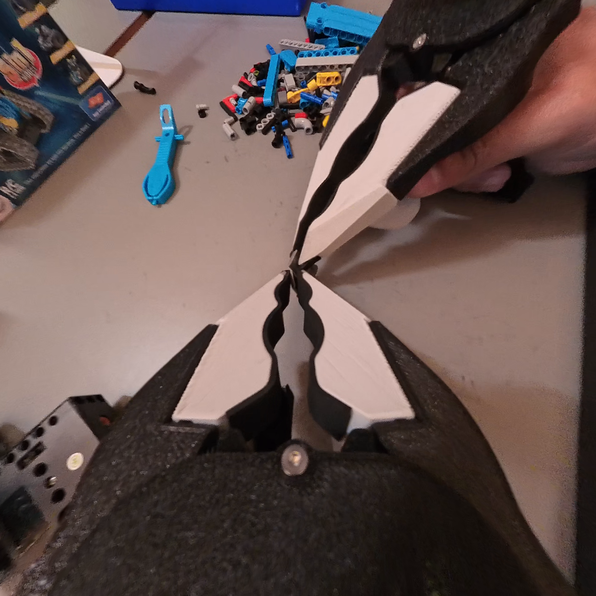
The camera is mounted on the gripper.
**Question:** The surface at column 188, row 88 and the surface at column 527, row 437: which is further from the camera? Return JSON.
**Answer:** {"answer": "surface at column 188, row 88"}

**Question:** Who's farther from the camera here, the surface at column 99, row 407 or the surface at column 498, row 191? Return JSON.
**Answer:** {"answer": "surface at column 498, row 191"}

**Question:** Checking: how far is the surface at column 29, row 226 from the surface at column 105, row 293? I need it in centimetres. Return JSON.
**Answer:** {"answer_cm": 11.5}

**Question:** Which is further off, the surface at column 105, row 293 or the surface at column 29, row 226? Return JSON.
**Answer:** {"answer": "surface at column 29, row 226"}

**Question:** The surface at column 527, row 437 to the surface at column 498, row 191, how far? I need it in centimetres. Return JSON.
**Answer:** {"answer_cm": 16.3}

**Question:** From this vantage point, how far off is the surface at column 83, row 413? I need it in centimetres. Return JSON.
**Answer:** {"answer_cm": 13.4}

